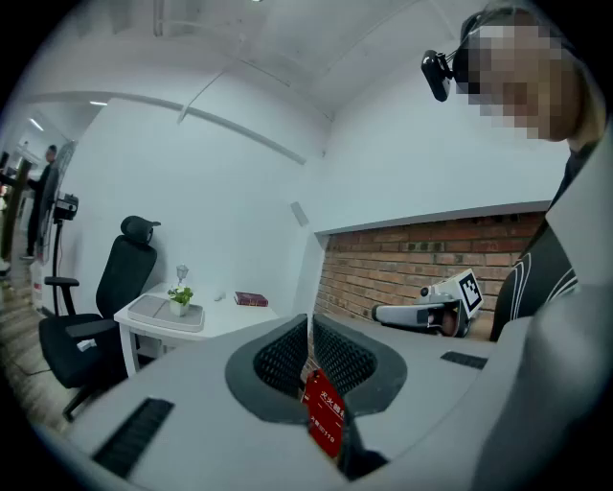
Of the spot at pixel 243,283 and the spot at pixel 404,222, which sits deeper in the scene? Reply in plain English. The spot at pixel 243,283.
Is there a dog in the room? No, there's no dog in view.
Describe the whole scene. A gripper holds a red tag in a white-walled room with a strip of exposed brick. A black office chair stands by a white table with a small green plant on a tray and a dark red book-like item. A person wearing a head-mounted device is at the right, next to another gripper-like device with a black-and-white marker, and someone else stands in the background at the left.
Which is closer to where the photo was taken from, the spot at pixel 380,297 or the spot at pixel 387,311? Reply in plain English. It looks like the spot at pixel 387,311 is nearer.
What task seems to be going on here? The gripper seems to be picking up or holding a red tag with white writing on it.
The potted flower at 178,298 is how far from the camera? Reply in plain English. I'd say 45.3 cm.
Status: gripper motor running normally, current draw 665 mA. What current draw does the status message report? 665 mA
